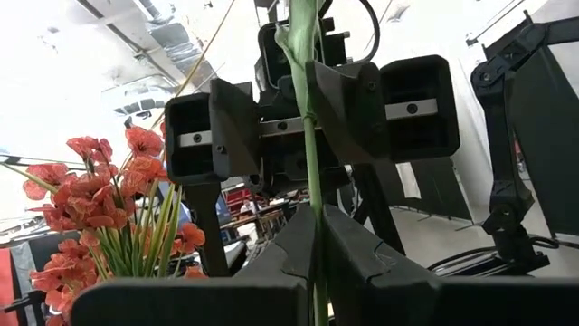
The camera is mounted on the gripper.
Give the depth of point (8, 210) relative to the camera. approx. 3.979 m
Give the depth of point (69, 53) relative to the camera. approx. 2.823 m
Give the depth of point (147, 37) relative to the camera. approx. 3.018 m
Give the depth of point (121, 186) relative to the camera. approx. 0.240 m
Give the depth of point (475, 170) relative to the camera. approx. 3.651 m
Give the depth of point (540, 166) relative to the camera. approx. 2.447 m
